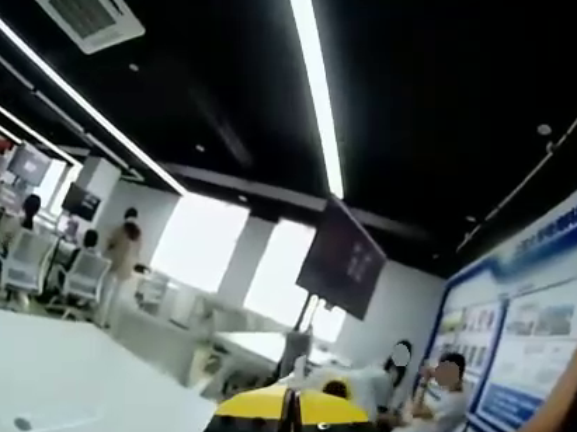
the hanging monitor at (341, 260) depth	1.130 meters.
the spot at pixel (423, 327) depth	4.060 meters.
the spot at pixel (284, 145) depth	3.369 meters.
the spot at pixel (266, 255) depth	5.012 meters.
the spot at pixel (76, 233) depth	3.121 meters.
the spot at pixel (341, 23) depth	1.574 meters.
